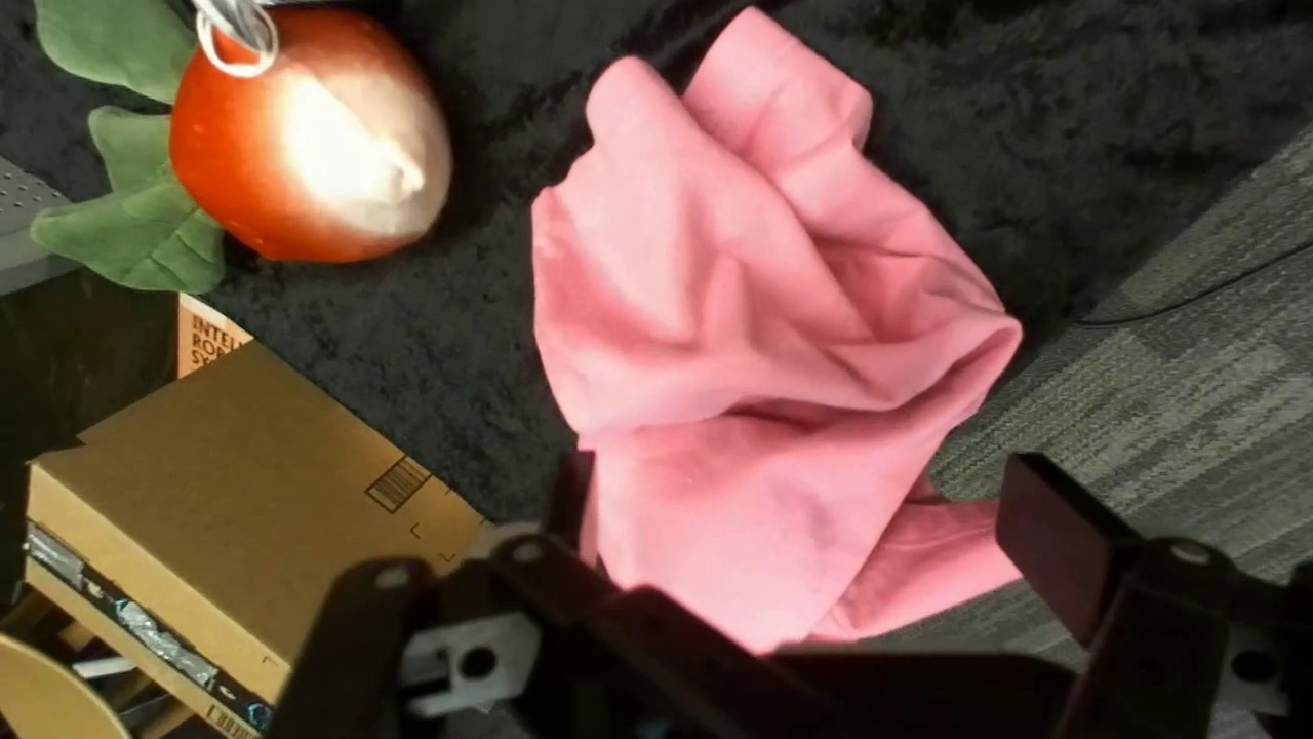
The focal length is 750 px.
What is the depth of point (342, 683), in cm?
8.7
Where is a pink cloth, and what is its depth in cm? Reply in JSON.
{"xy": [777, 329], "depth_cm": 19.1}
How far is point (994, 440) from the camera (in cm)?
123.4
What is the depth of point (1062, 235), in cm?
21.9
